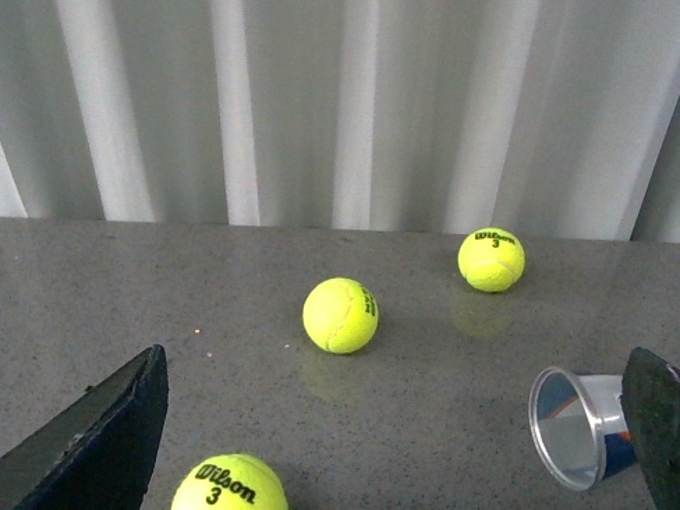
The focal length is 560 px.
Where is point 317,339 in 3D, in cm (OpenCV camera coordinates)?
(-2.0, 7.4, 49.1)

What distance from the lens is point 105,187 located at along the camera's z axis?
678mm

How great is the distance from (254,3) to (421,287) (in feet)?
1.121

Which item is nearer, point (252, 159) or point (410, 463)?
point (410, 463)

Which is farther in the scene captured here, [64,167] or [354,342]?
[64,167]

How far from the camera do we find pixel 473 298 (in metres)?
0.598

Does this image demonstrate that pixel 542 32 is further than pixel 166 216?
No

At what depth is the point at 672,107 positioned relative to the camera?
622 millimetres

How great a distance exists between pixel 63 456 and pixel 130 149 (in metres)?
0.625

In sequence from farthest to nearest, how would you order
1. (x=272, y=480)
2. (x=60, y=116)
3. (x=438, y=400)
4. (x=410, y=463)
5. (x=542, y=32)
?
(x=60, y=116) → (x=542, y=32) → (x=438, y=400) → (x=410, y=463) → (x=272, y=480)

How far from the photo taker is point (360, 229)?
71.5cm

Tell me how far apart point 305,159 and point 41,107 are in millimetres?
315

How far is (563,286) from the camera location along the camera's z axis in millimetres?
630

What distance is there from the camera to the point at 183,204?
72.3 cm

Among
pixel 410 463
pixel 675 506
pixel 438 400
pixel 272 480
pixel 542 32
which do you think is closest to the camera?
pixel 675 506

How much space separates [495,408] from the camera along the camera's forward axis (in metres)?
0.463

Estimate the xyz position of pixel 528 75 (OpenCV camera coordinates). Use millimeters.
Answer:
(207, -197, 608)

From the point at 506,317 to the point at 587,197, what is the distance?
0.773ft

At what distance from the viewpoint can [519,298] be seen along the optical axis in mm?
603

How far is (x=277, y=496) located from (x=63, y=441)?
0.282 meters

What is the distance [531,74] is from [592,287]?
0.249 meters

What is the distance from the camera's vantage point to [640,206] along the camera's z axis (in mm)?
699

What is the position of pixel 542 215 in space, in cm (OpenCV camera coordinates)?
(26.7, -5.2, 73.1)
